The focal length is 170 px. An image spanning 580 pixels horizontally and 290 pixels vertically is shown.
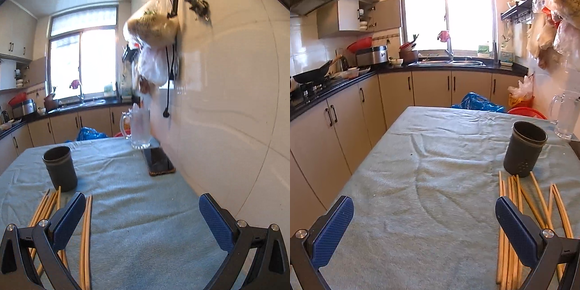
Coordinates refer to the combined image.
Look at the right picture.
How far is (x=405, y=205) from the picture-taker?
28.2cm

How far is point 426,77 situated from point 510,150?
1316mm

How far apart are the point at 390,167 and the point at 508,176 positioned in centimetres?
26.6

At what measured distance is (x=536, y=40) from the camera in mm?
795

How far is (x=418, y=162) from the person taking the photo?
387 millimetres

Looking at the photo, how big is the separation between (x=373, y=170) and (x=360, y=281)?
0.803 feet

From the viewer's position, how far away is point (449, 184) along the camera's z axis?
0.328 metres

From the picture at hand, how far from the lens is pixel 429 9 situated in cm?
157.7

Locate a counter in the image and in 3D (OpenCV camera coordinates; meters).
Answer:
(317, 95), at (-0.736, -0.320, 0.838)

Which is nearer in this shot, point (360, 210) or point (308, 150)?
point (360, 210)

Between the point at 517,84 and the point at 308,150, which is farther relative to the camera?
the point at 517,84

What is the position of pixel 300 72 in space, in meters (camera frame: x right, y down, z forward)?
(-1.182, -0.661, 1.029)

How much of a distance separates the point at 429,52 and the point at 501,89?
3.441 ft

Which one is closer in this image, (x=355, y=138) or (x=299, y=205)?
(x=299, y=205)

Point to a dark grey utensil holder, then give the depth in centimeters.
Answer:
[524,150], 30.1 centimeters

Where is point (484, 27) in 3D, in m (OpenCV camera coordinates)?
(0.631, -1.431, 1.601)

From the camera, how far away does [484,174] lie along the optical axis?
0.351 meters

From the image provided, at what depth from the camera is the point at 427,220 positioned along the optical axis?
25.8 cm

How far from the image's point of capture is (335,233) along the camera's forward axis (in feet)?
0.245
